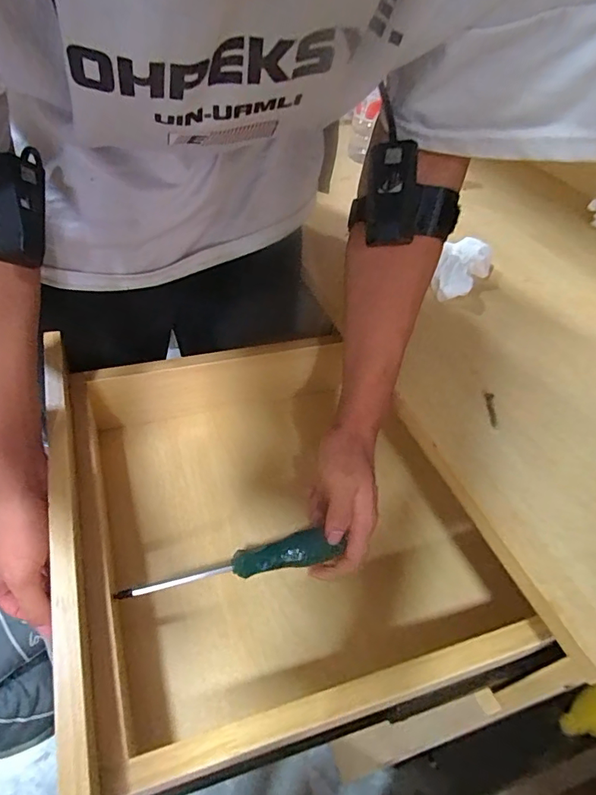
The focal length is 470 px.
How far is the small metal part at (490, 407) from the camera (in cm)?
41.2
